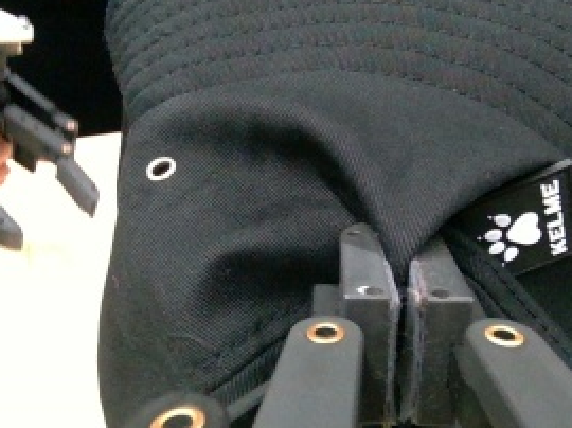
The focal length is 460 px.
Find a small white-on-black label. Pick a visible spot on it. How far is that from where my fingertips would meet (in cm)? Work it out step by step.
Where the fingertips would meet: at (376, 251), depth ≈ 11.2 cm
Small white-on-black label: at (520, 219), depth ≈ 9.6 cm
Forward = object depth − fingertip depth = 9.6 − 11.2 = -1.6 cm
Right of the fingertips ≈ 2.9 cm
Down from the fingertips ≈ -0.8 cm
Total distance = √(forward² + right² + down²) = √((-1.6)² + 2.9² + (-0.8)²) = 3.4 cm
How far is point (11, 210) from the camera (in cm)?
44.9
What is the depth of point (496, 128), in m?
0.102
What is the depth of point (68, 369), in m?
0.303
